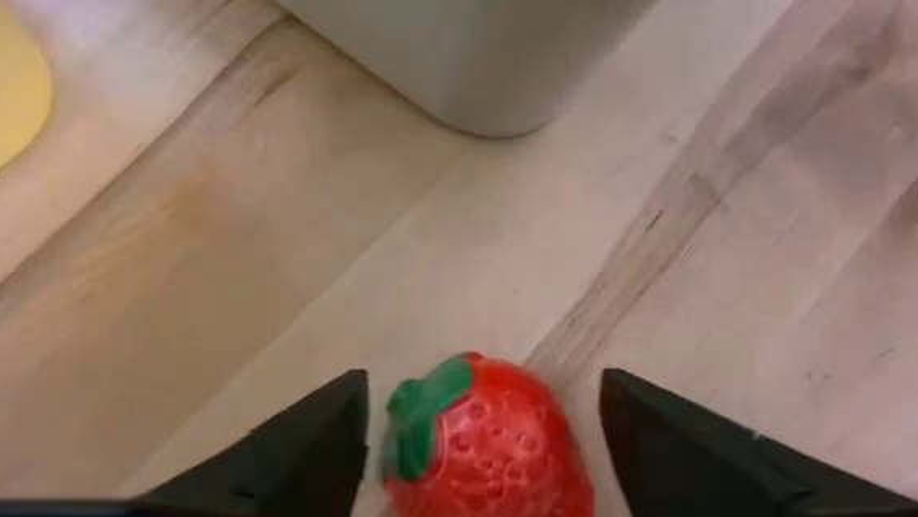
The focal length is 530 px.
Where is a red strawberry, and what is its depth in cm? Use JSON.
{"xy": [484, 462], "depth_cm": 8.8}
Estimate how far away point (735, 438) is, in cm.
7.4
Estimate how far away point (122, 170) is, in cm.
11.9
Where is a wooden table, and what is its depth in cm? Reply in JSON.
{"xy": [211, 276], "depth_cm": 11.7}
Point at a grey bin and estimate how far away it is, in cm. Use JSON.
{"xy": [476, 57], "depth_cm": 9.8}
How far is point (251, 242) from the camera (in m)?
0.119
